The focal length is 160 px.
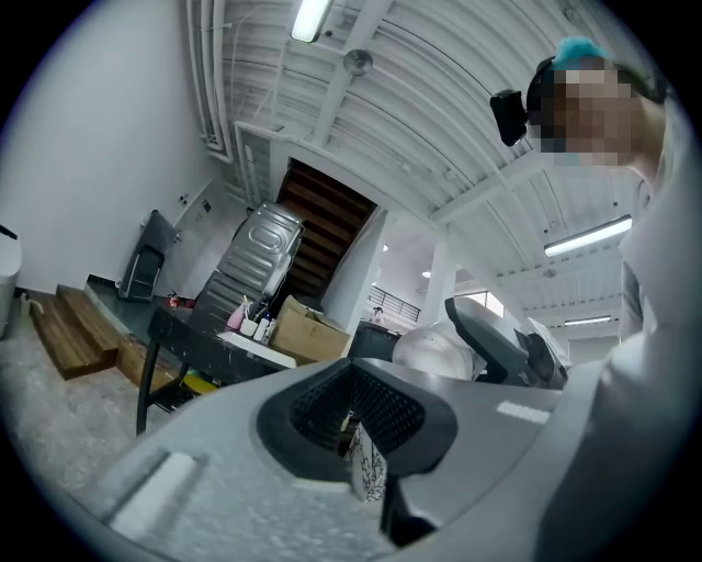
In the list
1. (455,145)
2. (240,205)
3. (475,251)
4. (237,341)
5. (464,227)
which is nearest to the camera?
(237,341)

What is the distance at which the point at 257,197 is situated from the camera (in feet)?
8.33

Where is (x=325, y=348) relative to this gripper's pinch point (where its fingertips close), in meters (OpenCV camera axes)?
(-0.203, 0.475, 1.085)

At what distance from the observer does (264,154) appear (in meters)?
1.84

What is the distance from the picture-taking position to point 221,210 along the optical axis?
272.2cm

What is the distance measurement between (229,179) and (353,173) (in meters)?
2.53

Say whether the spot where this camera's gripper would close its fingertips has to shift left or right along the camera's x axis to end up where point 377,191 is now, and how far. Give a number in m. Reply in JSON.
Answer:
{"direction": "right", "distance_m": 0.309}

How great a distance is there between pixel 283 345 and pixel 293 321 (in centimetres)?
19.4

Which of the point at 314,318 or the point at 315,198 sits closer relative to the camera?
the point at 314,318

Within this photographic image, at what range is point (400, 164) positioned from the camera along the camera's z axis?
157.8 centimetres

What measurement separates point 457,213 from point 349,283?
159.1 cm

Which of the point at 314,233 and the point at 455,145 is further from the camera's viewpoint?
the point at 314,233

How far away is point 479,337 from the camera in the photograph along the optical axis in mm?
91

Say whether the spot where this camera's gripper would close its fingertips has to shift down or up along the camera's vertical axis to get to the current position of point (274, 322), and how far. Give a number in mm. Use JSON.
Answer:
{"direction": "down", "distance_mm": 243}

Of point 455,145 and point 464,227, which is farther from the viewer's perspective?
point 464,227

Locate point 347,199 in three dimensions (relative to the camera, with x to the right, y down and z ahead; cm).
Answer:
(-5.0, -108.3, 210.5)

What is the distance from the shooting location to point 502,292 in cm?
260.7

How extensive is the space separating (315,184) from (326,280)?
1720 millimetres

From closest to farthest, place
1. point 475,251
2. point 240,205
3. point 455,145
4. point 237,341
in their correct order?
point 237,341 < point 455,145 < point 475,251 < point 240,205

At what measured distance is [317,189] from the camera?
2.09 metres

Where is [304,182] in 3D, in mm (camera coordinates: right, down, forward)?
(-641, -1332, 2048)

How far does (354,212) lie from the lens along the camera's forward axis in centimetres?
229.6

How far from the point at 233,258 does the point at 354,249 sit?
179.4 cm

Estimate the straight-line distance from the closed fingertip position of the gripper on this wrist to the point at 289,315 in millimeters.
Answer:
1146

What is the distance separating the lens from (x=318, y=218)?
236.3 centimetres

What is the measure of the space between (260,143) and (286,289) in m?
2.47

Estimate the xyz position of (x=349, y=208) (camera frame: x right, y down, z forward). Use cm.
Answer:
(-2.2, -101.8, 224.8)
